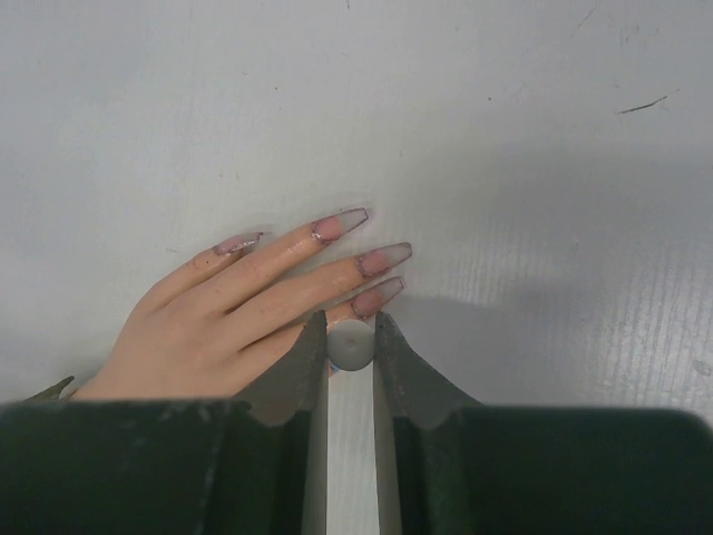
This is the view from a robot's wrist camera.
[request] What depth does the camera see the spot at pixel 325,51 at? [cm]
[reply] 20.6
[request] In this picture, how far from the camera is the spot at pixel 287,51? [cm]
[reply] 21.5
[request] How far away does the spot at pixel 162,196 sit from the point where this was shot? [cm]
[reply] 25.5
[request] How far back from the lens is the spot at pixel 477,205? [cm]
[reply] 17.4
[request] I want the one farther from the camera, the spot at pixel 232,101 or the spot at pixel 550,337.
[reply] spot at pixel 232,101
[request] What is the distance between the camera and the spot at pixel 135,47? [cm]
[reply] 26.8
